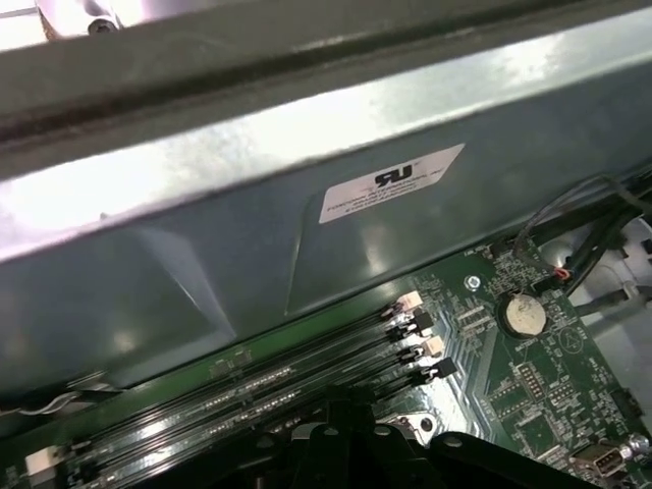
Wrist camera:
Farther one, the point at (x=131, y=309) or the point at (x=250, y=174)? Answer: the point at (x=131, y=309)
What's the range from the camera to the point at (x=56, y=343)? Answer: 10.0 centimetres
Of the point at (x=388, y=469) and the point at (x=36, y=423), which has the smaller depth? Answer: the point at (x=388, y=469)
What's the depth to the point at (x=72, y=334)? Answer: 9.9 centimetres
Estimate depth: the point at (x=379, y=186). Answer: 8.4 centimetres
